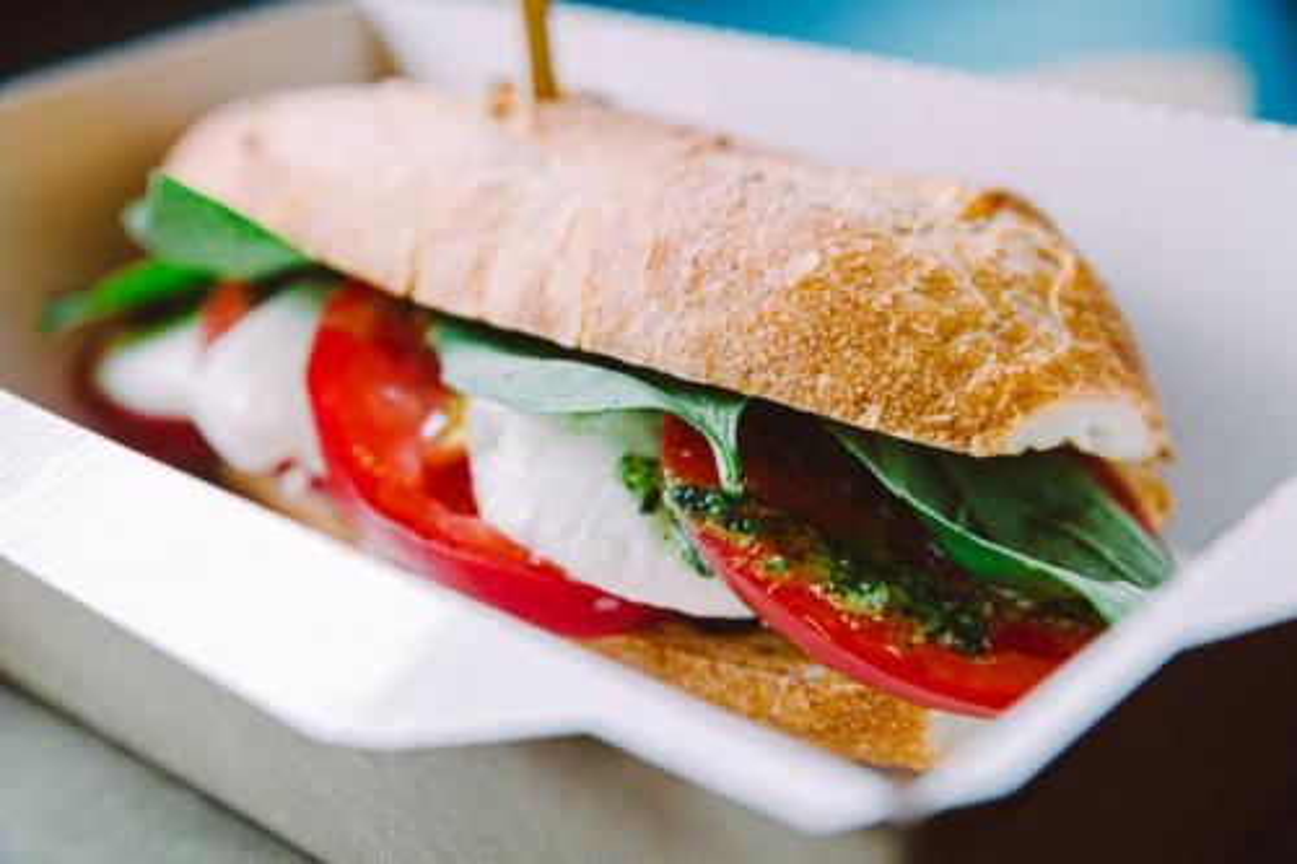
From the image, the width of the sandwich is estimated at 3.0 inches.
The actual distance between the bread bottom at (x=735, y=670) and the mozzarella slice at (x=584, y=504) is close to 1.3 inches.
